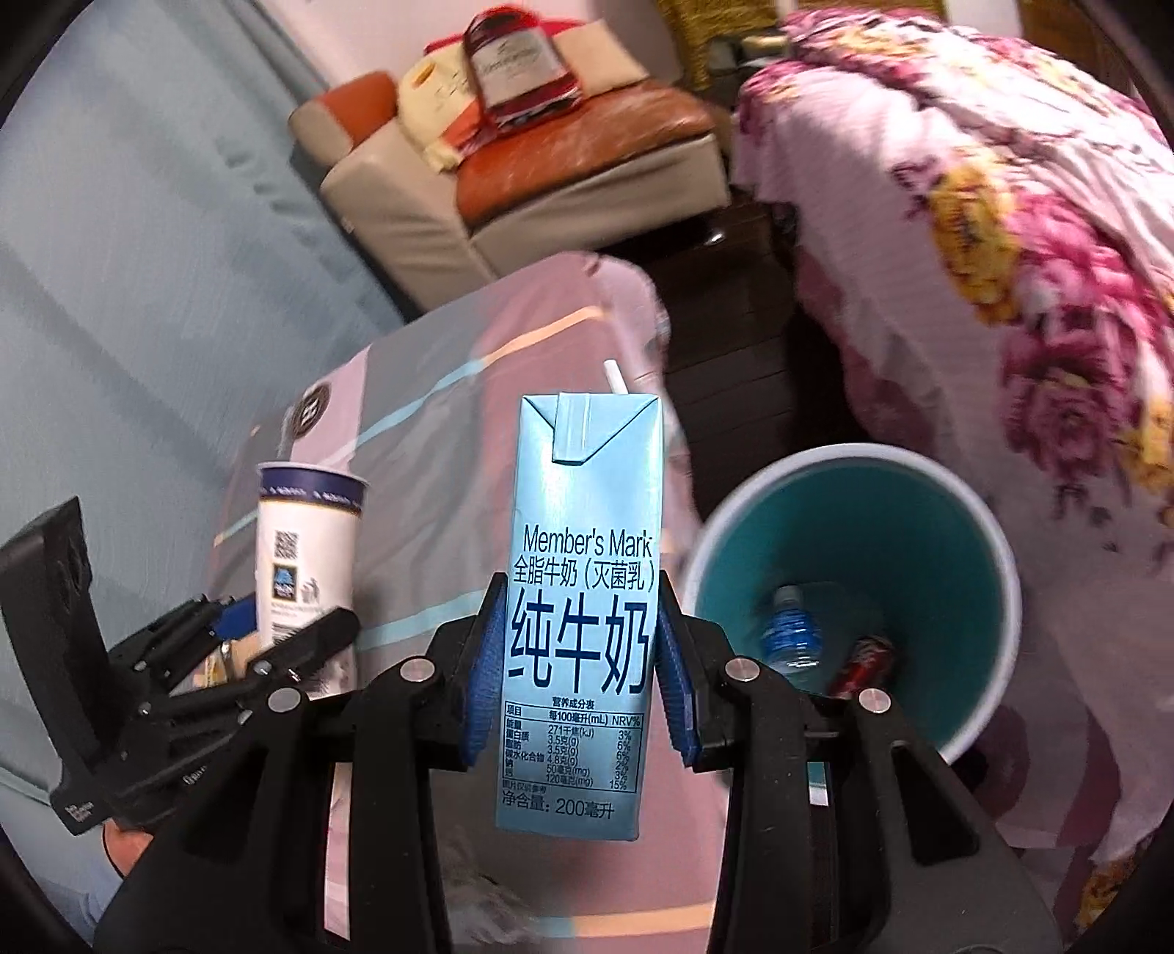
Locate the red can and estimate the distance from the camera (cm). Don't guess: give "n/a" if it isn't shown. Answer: 866,661, 35 cm
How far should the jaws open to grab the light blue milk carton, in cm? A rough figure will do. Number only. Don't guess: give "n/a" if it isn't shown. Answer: 4
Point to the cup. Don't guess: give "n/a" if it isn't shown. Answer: 309,544
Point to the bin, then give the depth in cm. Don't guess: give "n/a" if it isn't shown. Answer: 947,551, 25 cm
